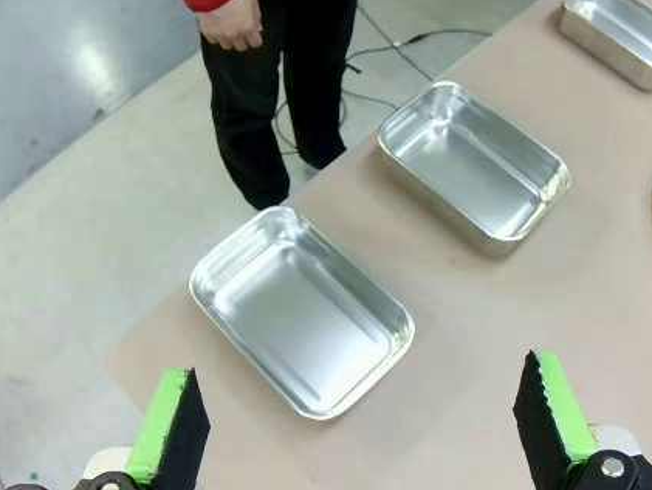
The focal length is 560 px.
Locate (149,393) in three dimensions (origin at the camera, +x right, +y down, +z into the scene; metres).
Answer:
(-0.165, 0.140, 0.499)

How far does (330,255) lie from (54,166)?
151.1cm

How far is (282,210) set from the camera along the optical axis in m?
0.518

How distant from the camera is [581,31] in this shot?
669 millimetres

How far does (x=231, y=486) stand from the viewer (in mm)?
460

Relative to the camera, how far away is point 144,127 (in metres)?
1.761

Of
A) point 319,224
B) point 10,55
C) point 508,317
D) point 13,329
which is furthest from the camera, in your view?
point 10,55

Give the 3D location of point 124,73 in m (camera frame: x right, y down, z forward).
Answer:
(-0.727, -0.615, 1.876)

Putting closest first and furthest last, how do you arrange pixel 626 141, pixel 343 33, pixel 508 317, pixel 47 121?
pixel 508 317 < pixel 626 141 < pixel 343 33 < pixel 47 121

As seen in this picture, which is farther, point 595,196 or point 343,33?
point 343,33

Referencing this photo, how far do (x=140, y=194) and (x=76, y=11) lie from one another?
3.401 ft

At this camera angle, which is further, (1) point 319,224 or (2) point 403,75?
(2) point 403,75

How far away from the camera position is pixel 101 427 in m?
1.330

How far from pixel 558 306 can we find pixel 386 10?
173.3 centimetres

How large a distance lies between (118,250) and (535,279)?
4.281ft

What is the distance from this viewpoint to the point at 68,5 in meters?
2.084

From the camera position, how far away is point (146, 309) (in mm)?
1484

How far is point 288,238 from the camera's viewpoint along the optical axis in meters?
0.547

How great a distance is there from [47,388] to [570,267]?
1361mm

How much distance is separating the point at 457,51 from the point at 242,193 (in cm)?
96.9

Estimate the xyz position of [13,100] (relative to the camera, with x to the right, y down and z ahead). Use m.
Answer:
(-1.181, -0.539, 1.847)

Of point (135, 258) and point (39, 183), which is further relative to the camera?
point (39, 183)

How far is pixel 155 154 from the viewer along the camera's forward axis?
5.612 ft
